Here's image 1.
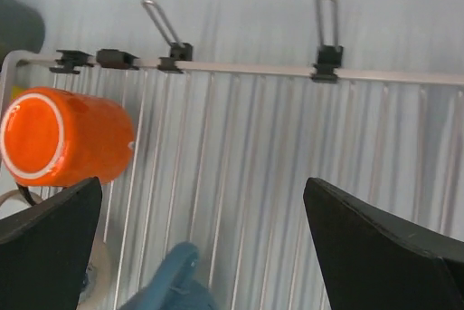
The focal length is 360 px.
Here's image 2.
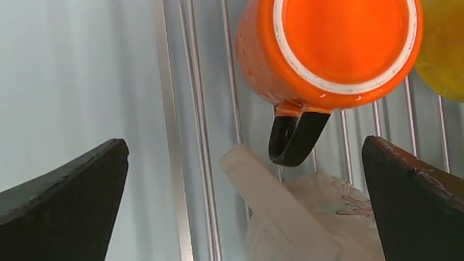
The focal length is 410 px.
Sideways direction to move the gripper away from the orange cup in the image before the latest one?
Right.
